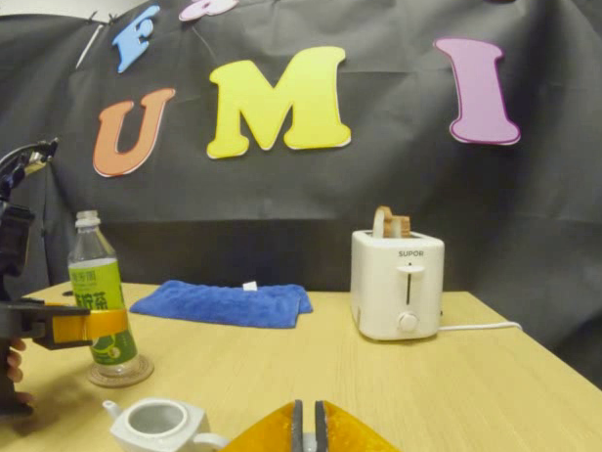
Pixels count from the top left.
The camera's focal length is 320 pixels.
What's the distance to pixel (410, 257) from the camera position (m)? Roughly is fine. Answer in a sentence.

The distance between the lens and pixel (410, 257) is 0.43 metres.

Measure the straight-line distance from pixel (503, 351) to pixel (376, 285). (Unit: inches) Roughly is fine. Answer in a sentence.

The distance of pixel (503, 351) from pixel (376, 285) is about 9 inches.

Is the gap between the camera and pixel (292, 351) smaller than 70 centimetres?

yes

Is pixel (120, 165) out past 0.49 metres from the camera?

yes

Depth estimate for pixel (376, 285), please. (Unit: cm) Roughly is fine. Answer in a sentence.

The depth of pixel (376, 285) is 45 centimetres.

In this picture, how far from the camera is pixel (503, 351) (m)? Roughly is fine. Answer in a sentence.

The depth of pixel (503, 351) is 0.36 metres.

